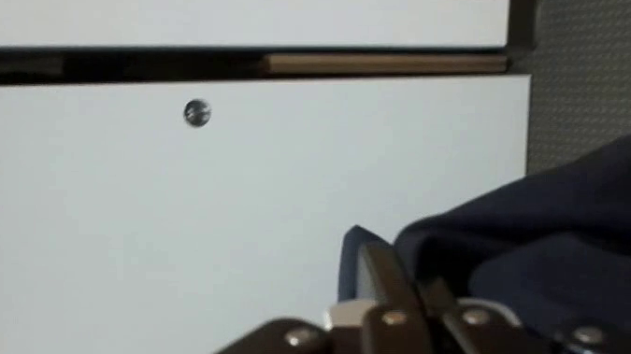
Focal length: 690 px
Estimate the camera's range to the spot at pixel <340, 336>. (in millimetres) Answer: ~130 mm.
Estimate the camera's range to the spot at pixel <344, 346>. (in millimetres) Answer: ~128 mm.
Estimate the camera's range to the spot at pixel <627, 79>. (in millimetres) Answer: ~1371 mm.
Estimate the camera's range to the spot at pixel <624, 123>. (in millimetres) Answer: ~1383 mm.
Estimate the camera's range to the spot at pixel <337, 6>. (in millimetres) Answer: ~1456 mm.
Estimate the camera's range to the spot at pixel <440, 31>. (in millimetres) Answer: ~1535 mm.
